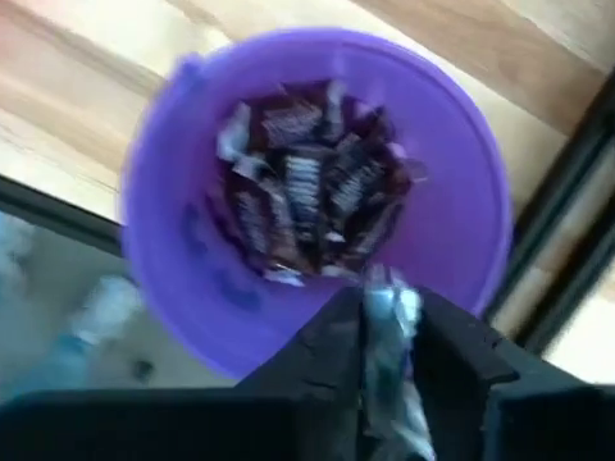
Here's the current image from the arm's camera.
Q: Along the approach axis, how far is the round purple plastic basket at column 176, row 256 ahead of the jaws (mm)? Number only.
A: 70
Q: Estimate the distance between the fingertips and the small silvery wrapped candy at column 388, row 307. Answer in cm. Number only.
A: 2.1
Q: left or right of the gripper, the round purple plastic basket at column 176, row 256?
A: left
